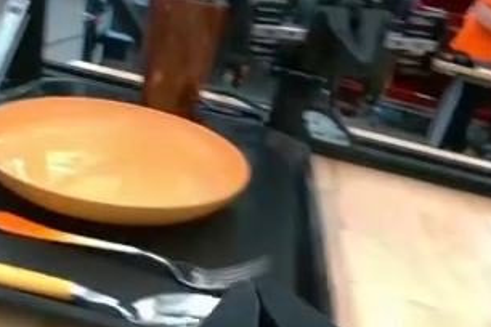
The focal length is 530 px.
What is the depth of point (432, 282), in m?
0.445
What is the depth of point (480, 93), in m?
3.246
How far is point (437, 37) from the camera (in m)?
0.484
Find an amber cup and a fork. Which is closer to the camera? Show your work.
Amber cup: pixel (186, 15), depth: about 54.5 cm
Fork: pixel (204, 279), depth: about 37.4 cm
Comparison: 37.4 < 54.5
Closer to the camera: fork
